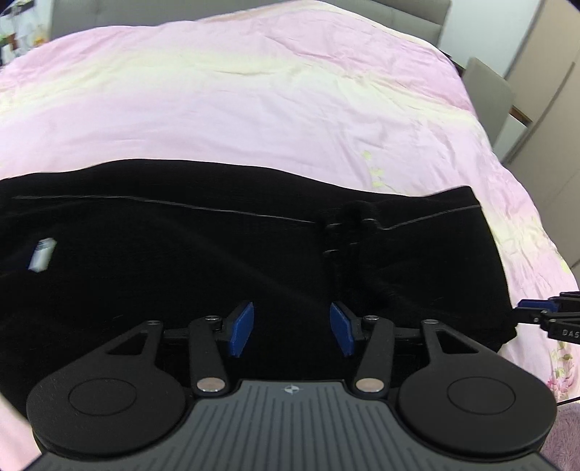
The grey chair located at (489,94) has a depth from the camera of 892 millimeters.
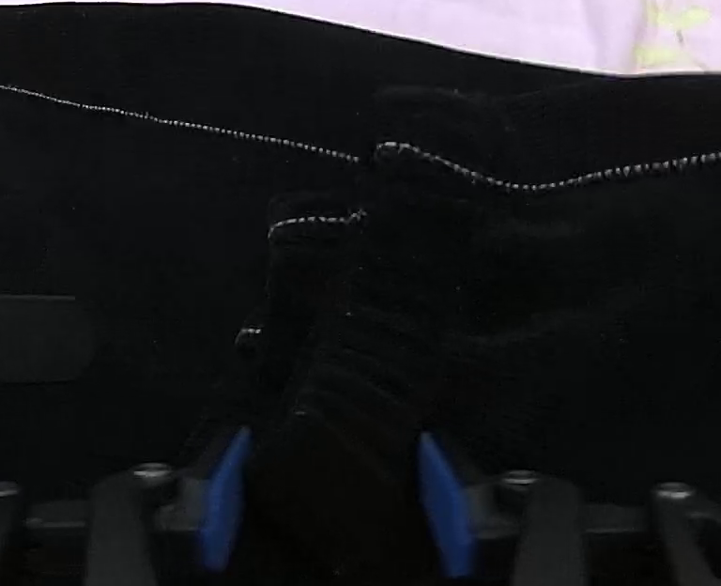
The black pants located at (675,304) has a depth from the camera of 152 millimeters.
